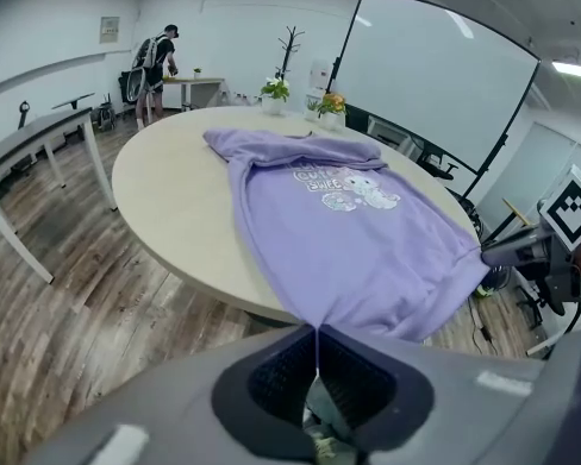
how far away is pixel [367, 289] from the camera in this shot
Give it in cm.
14.9 cm.
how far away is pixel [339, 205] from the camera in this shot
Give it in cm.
25.2 cm.
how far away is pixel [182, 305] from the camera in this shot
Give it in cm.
79.3 cm.
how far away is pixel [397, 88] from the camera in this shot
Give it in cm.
85.0 cm.
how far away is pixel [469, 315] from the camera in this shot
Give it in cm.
99.1 cm.
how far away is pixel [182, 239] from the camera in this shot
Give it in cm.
16.4 cm.
